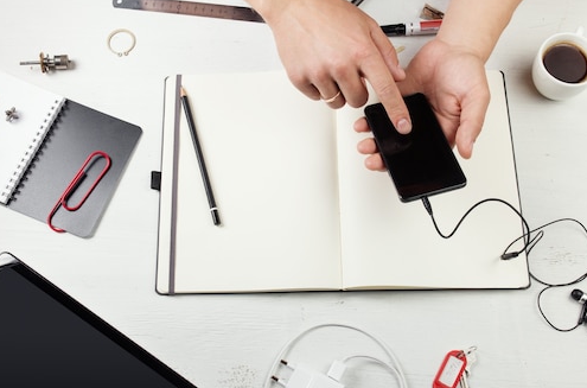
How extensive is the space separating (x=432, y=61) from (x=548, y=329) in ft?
1.48

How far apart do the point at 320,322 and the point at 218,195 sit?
0.25 meters

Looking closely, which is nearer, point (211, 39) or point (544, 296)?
point (544, 296)

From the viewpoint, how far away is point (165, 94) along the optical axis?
37.1 inches

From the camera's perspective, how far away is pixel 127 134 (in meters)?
0.93

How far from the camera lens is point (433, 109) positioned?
85 cm

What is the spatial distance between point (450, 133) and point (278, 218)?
298 mm

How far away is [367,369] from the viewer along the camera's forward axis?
81 cm

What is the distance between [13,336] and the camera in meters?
0.76

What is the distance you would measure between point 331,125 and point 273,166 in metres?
0.12

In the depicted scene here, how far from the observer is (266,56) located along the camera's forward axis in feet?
3.17

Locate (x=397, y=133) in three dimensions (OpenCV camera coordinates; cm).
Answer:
(15, -9, 80)

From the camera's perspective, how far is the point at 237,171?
2.89 feet

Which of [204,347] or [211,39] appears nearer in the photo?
[204,347]

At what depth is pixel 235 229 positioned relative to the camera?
854mm

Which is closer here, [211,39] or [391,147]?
[391,147]

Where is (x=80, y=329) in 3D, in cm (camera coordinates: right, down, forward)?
(-31, 19, 78)

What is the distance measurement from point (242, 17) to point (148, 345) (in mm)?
591

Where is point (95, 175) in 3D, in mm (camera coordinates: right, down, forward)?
(-331, -32, 904)

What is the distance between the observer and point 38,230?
88 cm
